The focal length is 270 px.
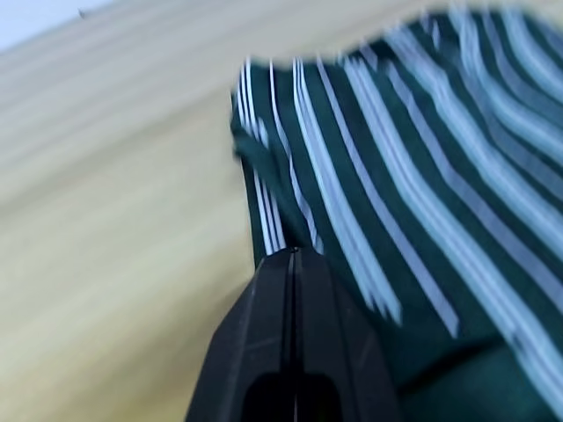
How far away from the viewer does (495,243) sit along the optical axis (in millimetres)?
111

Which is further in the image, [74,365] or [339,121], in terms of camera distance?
[339,121]

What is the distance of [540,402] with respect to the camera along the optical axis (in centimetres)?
8.2

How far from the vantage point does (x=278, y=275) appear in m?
0.072

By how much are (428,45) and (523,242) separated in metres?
0.152

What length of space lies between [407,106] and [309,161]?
0.068m

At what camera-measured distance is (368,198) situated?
0.128 metres

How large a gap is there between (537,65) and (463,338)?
18.1 centimetres

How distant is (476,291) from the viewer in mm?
104

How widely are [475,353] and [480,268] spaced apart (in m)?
0.034

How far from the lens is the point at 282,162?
14.2 centimetres

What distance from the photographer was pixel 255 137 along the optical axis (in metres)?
0.152

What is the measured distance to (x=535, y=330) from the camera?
0.092 metres

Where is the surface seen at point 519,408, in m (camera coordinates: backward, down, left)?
(-0.084, 0.058, -0.075)

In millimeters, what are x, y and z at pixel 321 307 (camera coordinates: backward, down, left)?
(-63, 19, -9)

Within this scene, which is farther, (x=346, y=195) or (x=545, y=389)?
(x=346, y=195)

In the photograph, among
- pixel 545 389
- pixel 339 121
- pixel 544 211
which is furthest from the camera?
pixel 339 121

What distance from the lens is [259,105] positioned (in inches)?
6.58

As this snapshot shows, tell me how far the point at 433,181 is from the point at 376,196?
0.027 metres

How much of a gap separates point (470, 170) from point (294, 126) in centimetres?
9.4

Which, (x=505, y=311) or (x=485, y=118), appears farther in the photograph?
(x=485, y=118)

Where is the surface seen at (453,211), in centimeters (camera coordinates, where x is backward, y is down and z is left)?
(-12.0, -0.7, -7.5)

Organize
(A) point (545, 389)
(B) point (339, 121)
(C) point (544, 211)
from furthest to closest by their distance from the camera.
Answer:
1. (B) point (339, 121)
2. (C) point (544, 211)
3. (A) point (545, 389)
